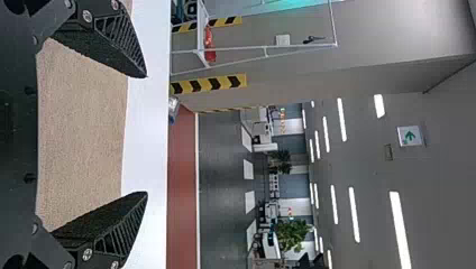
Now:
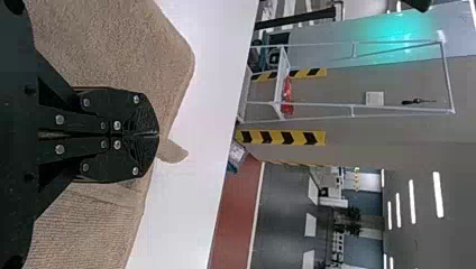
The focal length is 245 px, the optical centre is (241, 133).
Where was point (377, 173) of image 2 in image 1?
[300, 117]
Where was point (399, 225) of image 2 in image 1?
[318, 157]
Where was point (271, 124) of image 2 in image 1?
[198, 73]
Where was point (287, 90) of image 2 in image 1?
[209, 38]
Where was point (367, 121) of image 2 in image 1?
[279, 60]
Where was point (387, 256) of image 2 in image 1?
[312, 183]
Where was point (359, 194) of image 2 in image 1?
[287, 138]
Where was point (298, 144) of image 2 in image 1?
[224, 88]
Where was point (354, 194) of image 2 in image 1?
[283, 139]
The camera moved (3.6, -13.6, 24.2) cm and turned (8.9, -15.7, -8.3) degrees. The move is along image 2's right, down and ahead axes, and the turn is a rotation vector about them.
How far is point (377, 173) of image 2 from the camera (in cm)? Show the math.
In image 1: (300, 117)
Lens distortion: small
Corrected for the turn = (300, 117) rotated by (-8.9, 15.7, 8.3) degrees = (378, 171)
Parallax in y = 171 − 173 = -2 px, too small to triangulate
Estimated depth ≈ 1281.0 cm
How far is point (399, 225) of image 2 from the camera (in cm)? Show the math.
In image 1: (318, 157)
Lens distortion: small
Corrected for the turn = (318, 157) rotated by (-8.9, 15.7, 8.3) degrees = (397, 221)
Parallax in y = 221 − 225 = -4 px, too small to triangulate
Estimated depth ≈ 863.8 cm
